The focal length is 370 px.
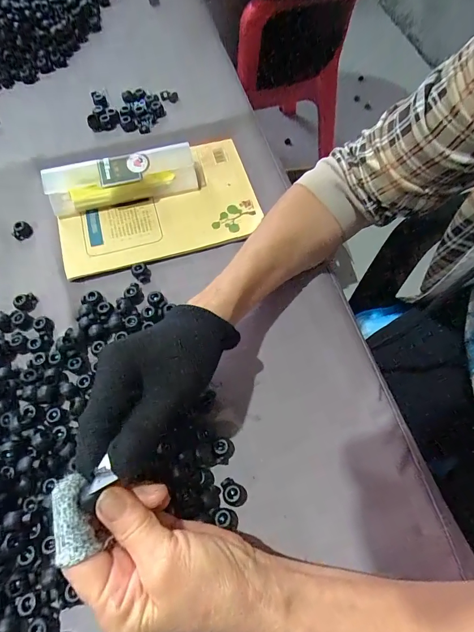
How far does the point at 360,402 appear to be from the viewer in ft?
1.028

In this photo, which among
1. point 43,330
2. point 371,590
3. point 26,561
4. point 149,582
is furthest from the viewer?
point 43,330

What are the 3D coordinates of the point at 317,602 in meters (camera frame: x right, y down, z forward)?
(0.044, 0.157, 0.201)

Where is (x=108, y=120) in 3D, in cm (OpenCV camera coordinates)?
(-15.0, -22.8, 42.8)

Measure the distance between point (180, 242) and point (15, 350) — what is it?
183mm

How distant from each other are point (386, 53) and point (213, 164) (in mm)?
1395

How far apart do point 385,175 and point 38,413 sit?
351 millimetres

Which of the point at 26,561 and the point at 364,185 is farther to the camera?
the point at 364,185

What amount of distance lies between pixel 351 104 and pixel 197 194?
1.259 metres

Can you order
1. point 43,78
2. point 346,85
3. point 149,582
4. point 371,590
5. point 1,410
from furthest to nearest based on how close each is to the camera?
1. point 346,85
2. point 43,78
3. point 1,410
4. point 371,590
5. point 149,582

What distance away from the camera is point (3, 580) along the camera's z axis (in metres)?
0.245

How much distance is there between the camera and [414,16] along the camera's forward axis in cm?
137.5

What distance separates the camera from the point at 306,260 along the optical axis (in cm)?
33.9

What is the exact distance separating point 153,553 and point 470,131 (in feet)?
1.098

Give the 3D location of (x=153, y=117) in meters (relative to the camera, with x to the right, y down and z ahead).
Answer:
(-0.099, -0.235, 0.433)

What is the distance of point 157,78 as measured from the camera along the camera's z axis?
0.714 m

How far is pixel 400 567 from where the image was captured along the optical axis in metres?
0.257

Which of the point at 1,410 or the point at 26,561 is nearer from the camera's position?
the point at 26,561

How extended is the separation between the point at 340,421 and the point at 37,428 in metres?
0.243

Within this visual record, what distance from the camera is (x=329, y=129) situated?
1.025 m

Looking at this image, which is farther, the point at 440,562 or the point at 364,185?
the point at 364,185

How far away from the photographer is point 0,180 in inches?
15.93

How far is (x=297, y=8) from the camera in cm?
68.1
